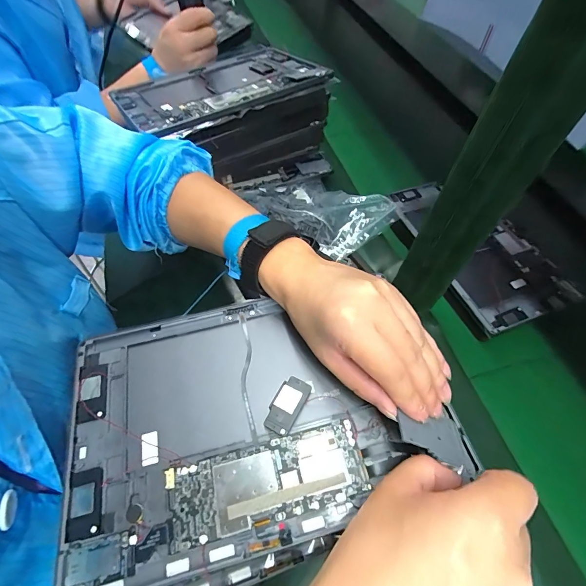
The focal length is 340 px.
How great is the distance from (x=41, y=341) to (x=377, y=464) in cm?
24.1

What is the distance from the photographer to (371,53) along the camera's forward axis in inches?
34.98

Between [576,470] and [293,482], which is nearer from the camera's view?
[293,482]

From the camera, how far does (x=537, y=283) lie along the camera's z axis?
0.448 metres

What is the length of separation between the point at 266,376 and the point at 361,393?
0.239ft

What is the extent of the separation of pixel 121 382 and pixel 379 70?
97.3cm

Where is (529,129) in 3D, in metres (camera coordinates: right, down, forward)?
(0.154, -0.107, 0.221)

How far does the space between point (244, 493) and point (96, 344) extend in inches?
6.27

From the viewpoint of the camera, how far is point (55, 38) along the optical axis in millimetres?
535

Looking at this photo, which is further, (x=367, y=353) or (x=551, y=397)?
(x=551, y=397)

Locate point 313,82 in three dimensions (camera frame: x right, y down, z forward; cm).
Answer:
(2.5, -26.0, 41.7)

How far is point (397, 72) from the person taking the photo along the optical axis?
2.742 feet

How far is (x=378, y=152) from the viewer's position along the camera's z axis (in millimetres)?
654

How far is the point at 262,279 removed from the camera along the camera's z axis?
263 mm

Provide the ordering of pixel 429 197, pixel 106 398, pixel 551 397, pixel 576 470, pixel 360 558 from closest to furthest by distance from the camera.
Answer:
pixel 360 558 → pixel 106 398 → pixel 576 470 → pixel 551 397 → pixel 429 197

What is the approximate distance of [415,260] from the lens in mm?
365

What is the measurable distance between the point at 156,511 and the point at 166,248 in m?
0.229

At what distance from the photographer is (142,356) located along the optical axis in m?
0.263

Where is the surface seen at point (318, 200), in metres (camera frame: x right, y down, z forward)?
(0.038, -0.136, 0.500)

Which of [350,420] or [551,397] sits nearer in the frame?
[350,420]

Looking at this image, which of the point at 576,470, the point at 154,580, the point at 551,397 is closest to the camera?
the point at 154,580

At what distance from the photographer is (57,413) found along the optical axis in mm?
239

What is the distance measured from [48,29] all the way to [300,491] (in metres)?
0.720
